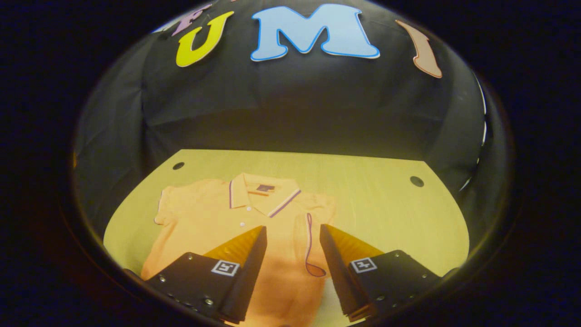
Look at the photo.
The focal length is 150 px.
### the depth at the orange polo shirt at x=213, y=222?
9.7 inches.

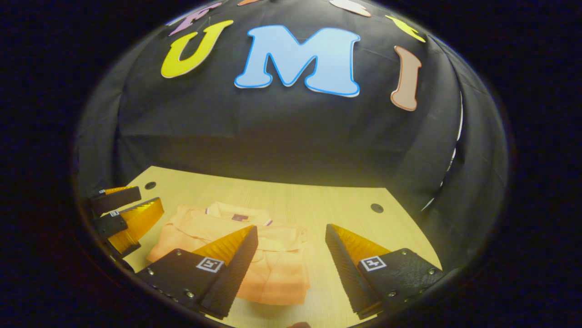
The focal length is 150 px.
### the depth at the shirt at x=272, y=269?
8.2 inches.

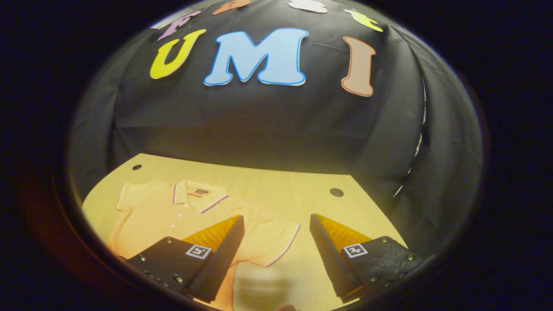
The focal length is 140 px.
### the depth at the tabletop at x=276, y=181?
18.5 inches.

